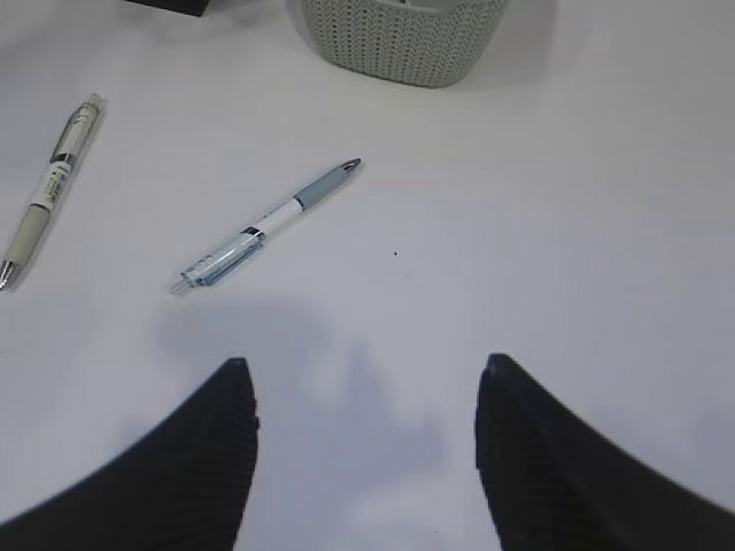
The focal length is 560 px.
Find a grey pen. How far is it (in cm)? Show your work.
Location: (248, 241)
Endpoints: (176, 293), (356, 167)
Size in the image = sqrt((356 - 176)**2 + (293 - 167)**2) = 220 px
Actual size ~ 14.0 cm
Distance = focal length * actual size / size in the image = 560 * 14.0 / 220 = 35.6 cm
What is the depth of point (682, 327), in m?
0.34
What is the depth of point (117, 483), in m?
0.07
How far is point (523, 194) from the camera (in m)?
0.38
